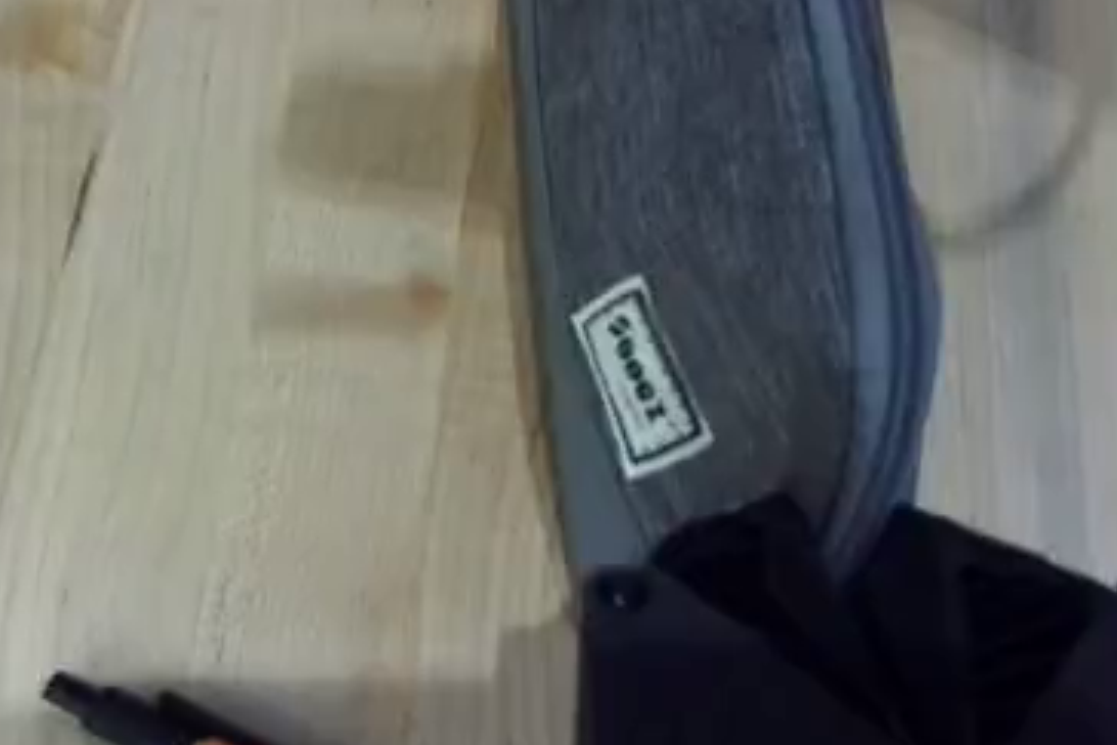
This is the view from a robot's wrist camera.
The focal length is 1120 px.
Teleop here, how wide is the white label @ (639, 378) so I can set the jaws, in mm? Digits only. 17
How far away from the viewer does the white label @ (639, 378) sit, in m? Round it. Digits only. 0.22
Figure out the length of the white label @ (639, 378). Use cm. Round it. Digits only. 4
